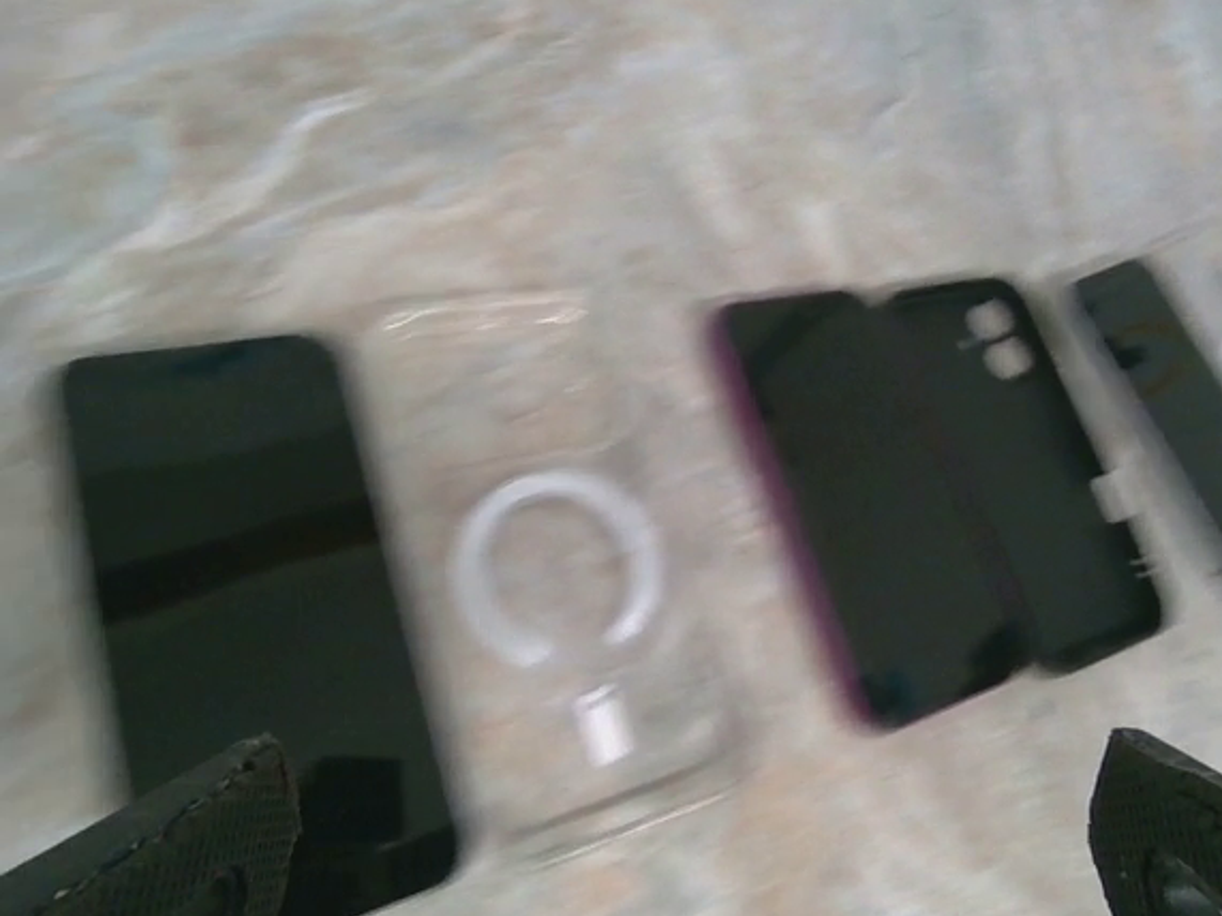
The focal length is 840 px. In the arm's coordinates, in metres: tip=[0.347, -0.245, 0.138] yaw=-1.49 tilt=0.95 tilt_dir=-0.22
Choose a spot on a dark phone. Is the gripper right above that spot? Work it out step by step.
Dark phone: at (236, 596)
Going straight down, the gripper lands at: (491, 819)
Gap right in the picture ≈ -0.066 m
Gap up in the picture ≈ 0.049 m
Picture right, in the arm's axes = (cos(yaw), sin(yaw)) = (cos(-1.49), sin(-1.49)) = (0.081, -0.997)
Picture up, in the arm's axes = (-sin(yaw), cos(yaw)) = (0.997, 0.081)
Move = gap right × picture right + gap up × picture up = -0.066 × (0.081, -0.997) + 0.049 × (0.997, 0.081) = (0.044, 0.070) m
Target = tip + move = (0.347, -0.245) + (0.044, 0.070) = (0.391, -0.175) m
Distance to move = √(0.044² + 0.070²) = 0.083 m
Lined up (within 0.02 m)? 0.083 ≥ 0.02, so no
